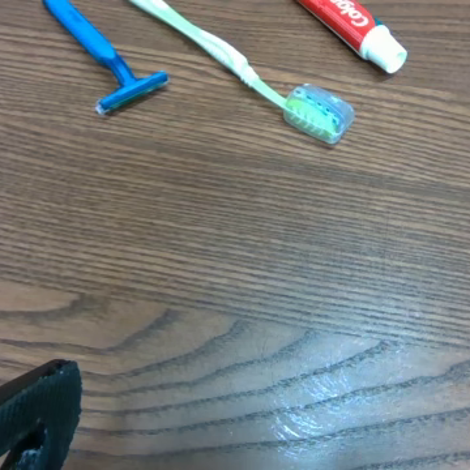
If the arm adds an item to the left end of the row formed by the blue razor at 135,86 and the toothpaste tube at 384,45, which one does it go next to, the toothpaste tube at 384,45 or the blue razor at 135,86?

The blue razor.

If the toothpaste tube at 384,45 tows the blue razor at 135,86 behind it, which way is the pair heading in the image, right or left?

Right.

